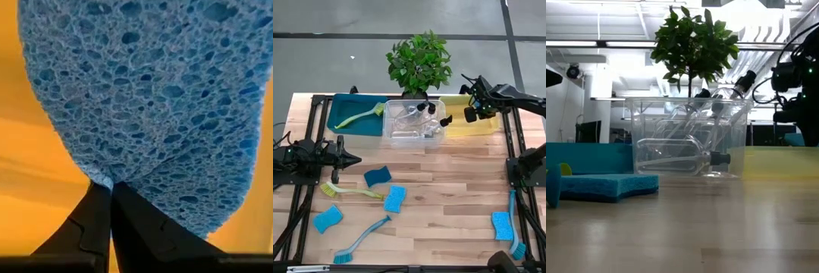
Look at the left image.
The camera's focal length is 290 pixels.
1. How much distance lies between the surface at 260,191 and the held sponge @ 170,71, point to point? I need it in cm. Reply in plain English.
Straight line: 13.0cm.
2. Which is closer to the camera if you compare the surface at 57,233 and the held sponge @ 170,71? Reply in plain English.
Closer: the surface at 57,233
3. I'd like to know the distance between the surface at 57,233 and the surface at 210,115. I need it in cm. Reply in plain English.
About 5.9cm, straight-line.
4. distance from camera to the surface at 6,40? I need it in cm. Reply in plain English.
The surface at 6,40 sits about 14.4cm away.
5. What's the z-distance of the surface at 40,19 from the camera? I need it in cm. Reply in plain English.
It's 7.4cm away.
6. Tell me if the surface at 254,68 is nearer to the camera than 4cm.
nope
